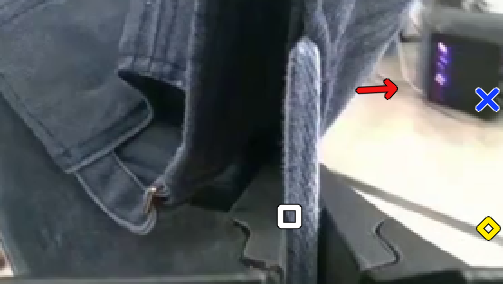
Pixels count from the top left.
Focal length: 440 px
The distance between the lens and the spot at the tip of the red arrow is 324 cm.
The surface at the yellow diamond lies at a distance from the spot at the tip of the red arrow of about 154 cm.
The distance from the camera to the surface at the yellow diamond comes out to 191 cm.
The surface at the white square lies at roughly 8 cm from the camera.
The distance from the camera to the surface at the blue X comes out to 269 cm.
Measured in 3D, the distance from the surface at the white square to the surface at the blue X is 301 cm.
